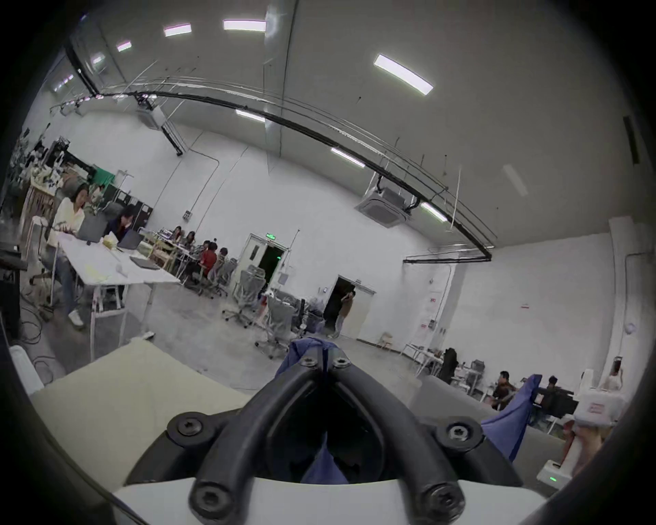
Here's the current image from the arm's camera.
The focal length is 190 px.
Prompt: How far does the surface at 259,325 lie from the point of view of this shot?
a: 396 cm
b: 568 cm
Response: a: 396 cm

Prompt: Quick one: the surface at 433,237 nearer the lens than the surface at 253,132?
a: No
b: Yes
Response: a: No

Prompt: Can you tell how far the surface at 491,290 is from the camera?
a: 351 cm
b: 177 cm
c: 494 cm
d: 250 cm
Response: c: 494 cm

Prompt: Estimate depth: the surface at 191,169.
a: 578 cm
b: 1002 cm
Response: a: 578 cm

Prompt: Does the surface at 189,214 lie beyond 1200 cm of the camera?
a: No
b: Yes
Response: a: No

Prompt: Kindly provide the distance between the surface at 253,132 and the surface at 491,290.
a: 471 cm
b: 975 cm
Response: b: 975 cm

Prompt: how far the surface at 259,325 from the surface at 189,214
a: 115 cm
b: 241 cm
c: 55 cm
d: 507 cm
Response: d: 507 cm

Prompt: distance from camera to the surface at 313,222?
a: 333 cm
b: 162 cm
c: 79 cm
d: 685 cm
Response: d: 685 cm

